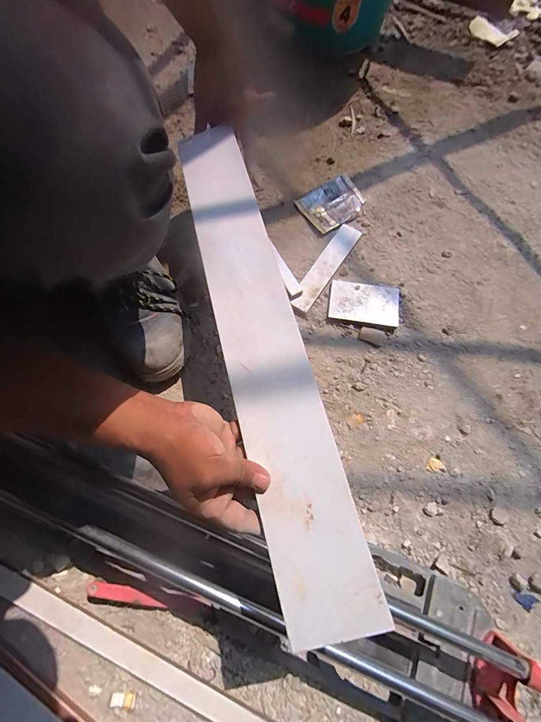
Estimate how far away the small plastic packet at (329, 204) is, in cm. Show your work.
Edge pixels: (307, 220), (358, 190)
Actual span ≈ 10.8 cm
Apparent span = sqrt((358 - 307)^2 + (220 - 190)^2) = 59 px
Focal length ≈ 330 px
Depth = focal length * actual span / apparent span = 330 * 10.8 / 59 = 60.4 cm
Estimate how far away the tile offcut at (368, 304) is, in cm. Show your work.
Edge pixels: (328, 300), (398, 308)
Actual span ≈ 11.3 cm
Apparent span = sqrt((398 - 328)^2 + (308 - 300)^2) = 70 px
Depth = focal length * actual span / apparent span = 330 * 11.3 / 70 = 53.3 cm
